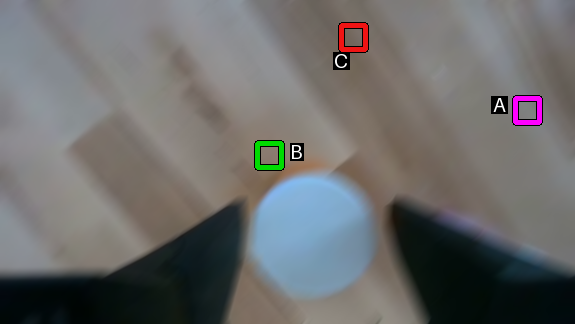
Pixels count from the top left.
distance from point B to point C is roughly 3 inches
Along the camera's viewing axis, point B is 7 inches out.
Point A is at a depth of 7 inches.
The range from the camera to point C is 6 inches.
